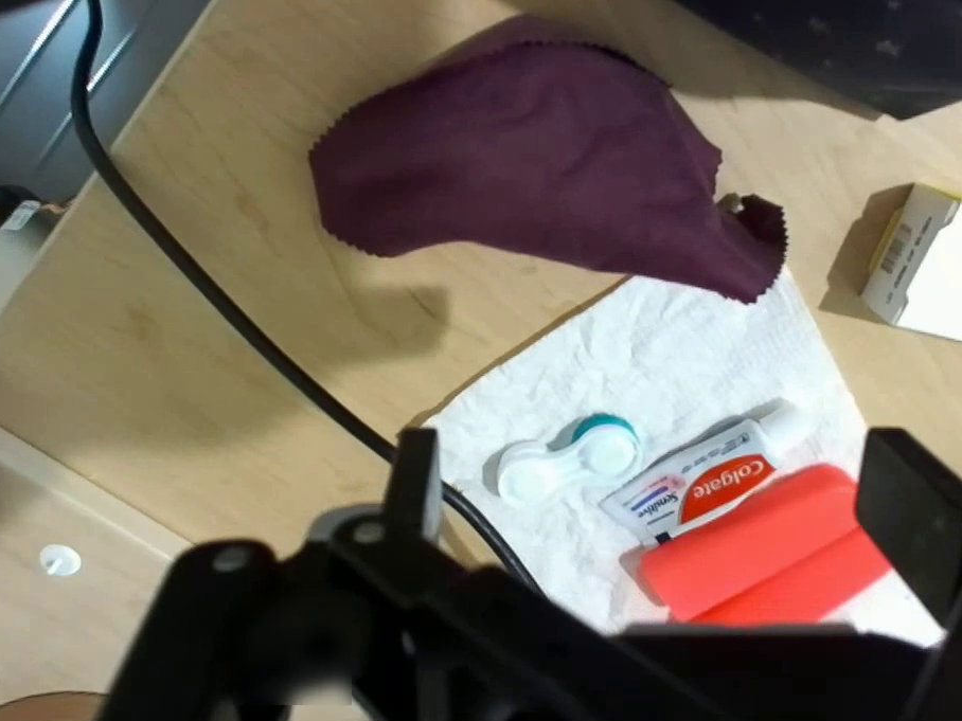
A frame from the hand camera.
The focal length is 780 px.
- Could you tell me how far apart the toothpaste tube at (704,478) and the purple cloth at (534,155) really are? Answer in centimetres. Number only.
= 17.0
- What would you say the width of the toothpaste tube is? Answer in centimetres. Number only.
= 3.6
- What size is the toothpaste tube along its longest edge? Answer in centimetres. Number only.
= 9.8
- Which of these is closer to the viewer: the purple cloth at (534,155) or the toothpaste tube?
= purple cloth
